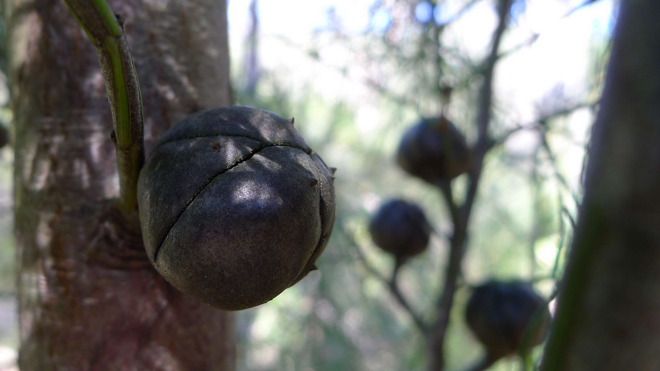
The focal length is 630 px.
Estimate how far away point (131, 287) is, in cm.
10.3
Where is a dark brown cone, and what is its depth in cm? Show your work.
Pixel: (235, 206)
Endpoints: (227, 107), (243, 307)
Apparent span = √((243 - 227)² + (307 - 107)²) = 201 px
Real span ≈ 2.5 cm
Distance from the camera = focal length × real span / apparent span = 630 × 2.5 / 201 = 7.8 cm
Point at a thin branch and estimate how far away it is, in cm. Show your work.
Pixel: (388, 283)
Endpoints: (340, 228), (428, 329)
Apparent span = √((428 - 340)² + (329 - 228)²) = 134 px
Real span ≈ 3.7 cm
Distance from the camera = focal length × real span / apparent span = 630 × 3.7 / 134 = 17.4 cm
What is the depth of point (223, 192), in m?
0.078
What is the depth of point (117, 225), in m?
0.099
